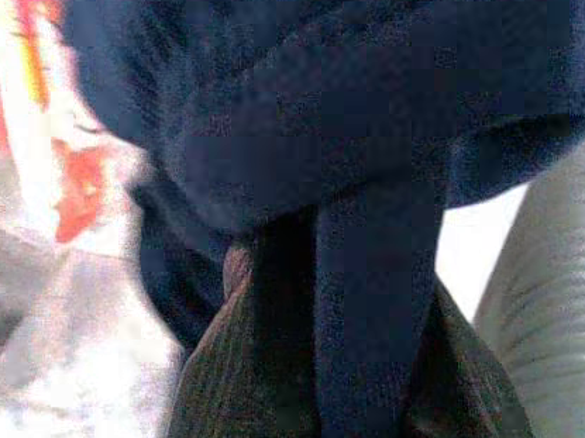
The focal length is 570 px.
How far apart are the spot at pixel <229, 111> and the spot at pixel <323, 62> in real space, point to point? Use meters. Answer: ~0.013 m
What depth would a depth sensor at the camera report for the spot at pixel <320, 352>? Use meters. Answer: About 0.063 m.
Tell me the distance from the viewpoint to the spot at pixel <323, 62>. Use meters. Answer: Roughly 0.060 m.
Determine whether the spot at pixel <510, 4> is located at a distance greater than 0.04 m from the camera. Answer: yes
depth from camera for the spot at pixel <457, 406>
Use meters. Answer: Approximately 0.060 m.
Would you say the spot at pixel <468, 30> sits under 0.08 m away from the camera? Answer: yes
